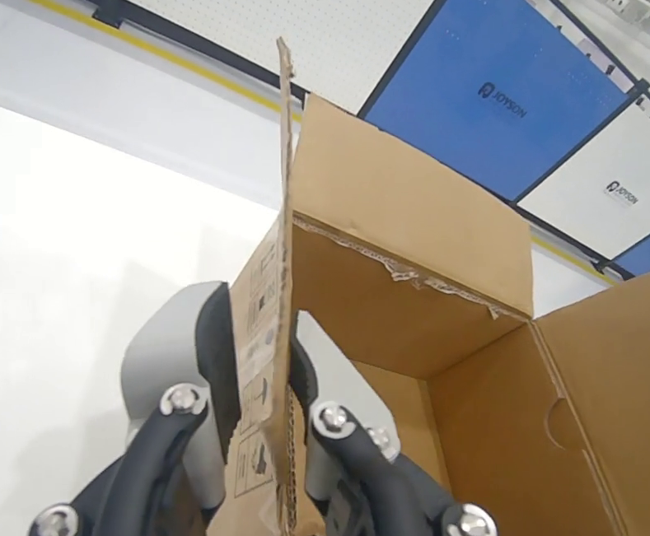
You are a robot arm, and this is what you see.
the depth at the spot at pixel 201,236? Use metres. approximately 0.48 metres
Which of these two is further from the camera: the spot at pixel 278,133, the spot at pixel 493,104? the spot at pixel 493,104
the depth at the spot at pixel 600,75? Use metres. approximately 2.60 metres
